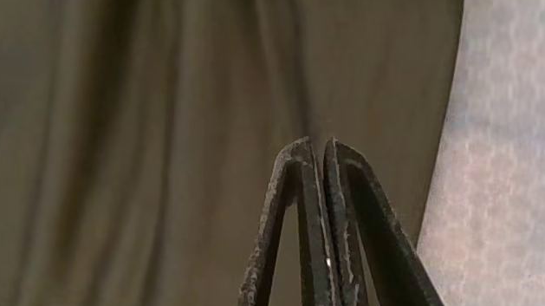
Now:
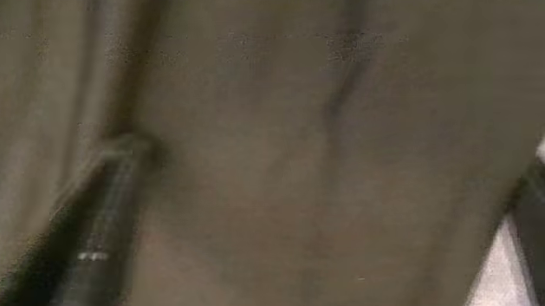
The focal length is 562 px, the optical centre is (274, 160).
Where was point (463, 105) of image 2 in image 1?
[377, 162]
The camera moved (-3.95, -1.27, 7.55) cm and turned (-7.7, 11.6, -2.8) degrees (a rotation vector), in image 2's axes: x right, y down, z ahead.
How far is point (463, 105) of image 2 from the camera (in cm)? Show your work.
In image 1: (377, 162)
Lens distortion: small
Corrected for the turn = (377, 162) rotated by (7.7, -11.6, 2.8) degrees = (264, 89)
Parallax in x = 264 - 463 = -199 px
Pixels from centre = 264 - 274 = -10 px
Depth = (focal length * move right - pixels from centre * move ahead) / parallax = (562 * (-3.95) - (-10) * 7.55) / (-199) = (-2219.9 - (-75.5)) / (-199) = -2144.4 / (-199) = 10.8 cm
